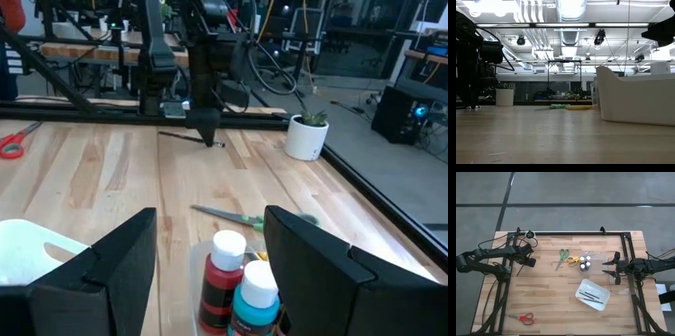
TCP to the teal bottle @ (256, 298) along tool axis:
8.2 cm
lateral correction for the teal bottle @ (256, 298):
3.9 cm to the right
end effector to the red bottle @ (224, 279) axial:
10.4 cm
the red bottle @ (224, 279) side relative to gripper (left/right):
right
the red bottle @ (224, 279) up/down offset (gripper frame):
11.1 cm down
